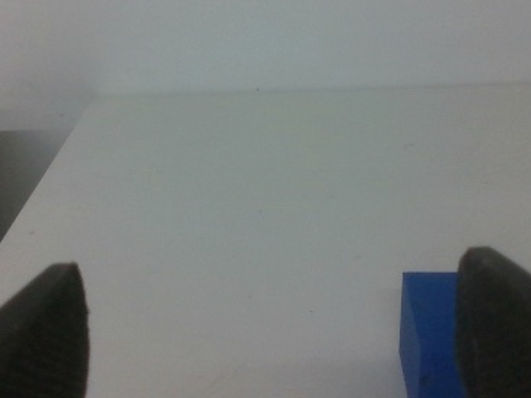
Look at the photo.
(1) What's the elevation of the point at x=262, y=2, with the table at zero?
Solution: 9.0 cm
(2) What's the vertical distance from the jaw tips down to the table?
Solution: 17.0 cm
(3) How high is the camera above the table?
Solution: 24.9 cm
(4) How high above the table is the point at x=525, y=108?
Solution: 0.0 cm
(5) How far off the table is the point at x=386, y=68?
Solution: 2.1 cm
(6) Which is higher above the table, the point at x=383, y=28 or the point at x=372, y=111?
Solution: The point at x=383, y=28
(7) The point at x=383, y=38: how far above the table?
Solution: 5.0 cm
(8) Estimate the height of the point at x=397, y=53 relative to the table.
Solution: 3.5 cm
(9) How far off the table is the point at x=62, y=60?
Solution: 4.0 cm
